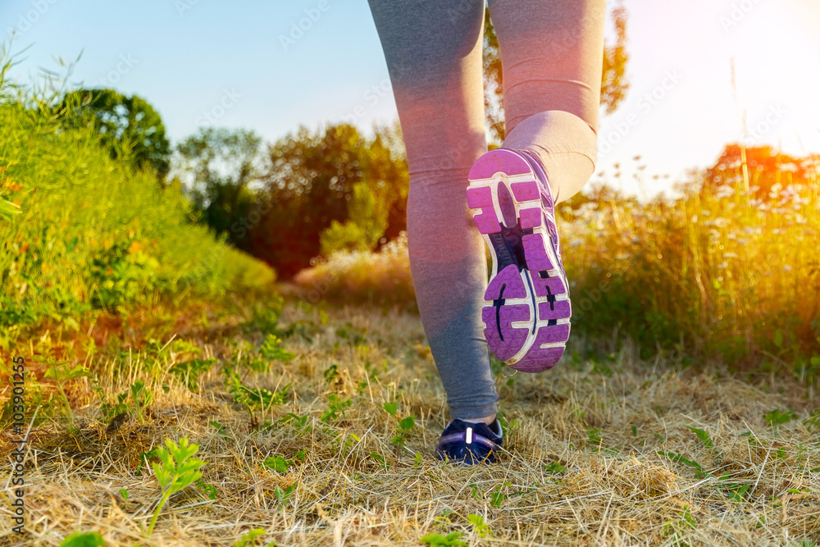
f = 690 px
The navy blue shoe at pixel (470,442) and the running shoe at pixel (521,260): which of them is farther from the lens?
The more distant is the navy blue shoe.
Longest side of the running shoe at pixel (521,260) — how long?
Probably 24.6 cm.
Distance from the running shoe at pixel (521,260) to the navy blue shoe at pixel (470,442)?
About 29.3 cm, straight-line.
